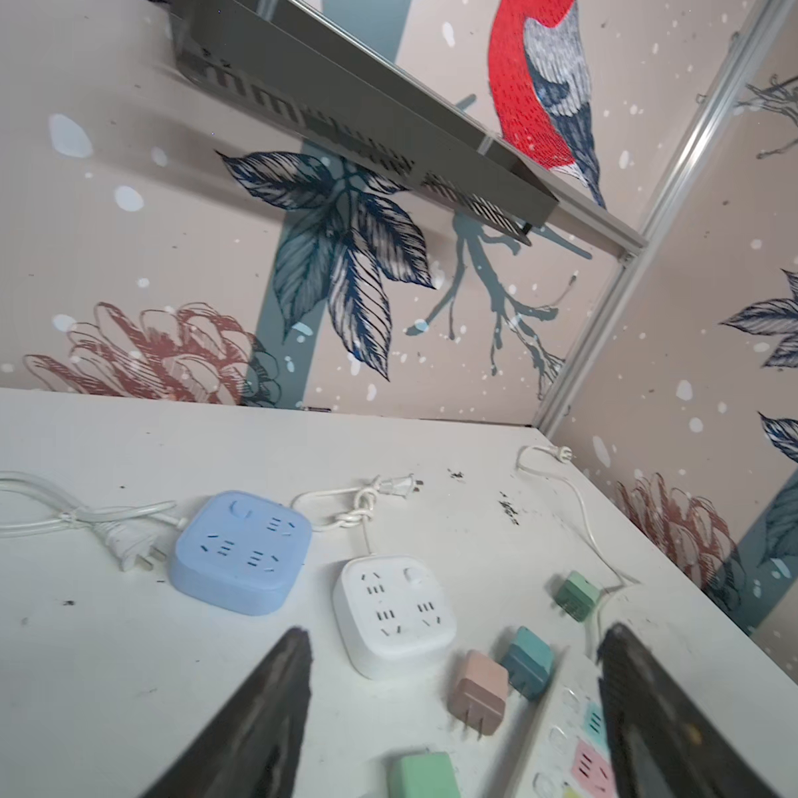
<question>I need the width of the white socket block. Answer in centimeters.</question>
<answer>10 cm</answer>
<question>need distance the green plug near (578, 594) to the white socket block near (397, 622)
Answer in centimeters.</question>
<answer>25 cm</answer>
